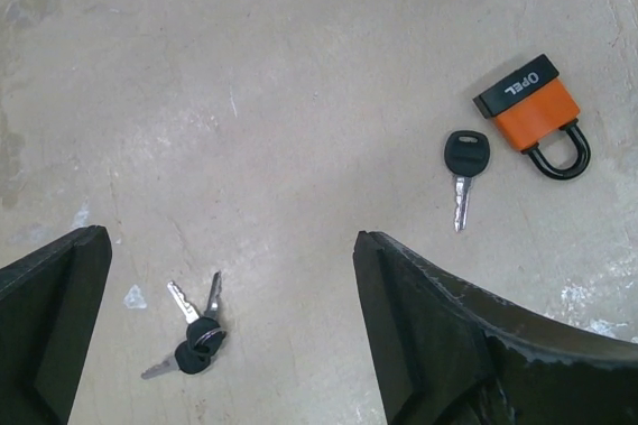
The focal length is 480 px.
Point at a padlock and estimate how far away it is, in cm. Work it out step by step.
Pixel: (527, 104)
Endpoints: (508, 75), (575, 176)
Apparent size = sqrt((575 - 508)^2 + (176 - 75)^2) = 121 px
Physical size ≈ 7.3 cm
Distance = focal length * physical size / apparent size = 480 * 7.3 / 121 = 29.0 cm
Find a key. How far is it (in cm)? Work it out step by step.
Pixel: (468, 145)
Endpoints: (467, 130), (467, 213)
Apparent size = 213 - 130 = 83 px
Physical size ≈ 5.2 cm
Distance = focal length * physical size / apparent size = 480 * 5.2 / 83 = 30.1 cm
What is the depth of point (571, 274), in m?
0.287
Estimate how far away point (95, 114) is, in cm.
35.9
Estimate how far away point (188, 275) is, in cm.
33.3
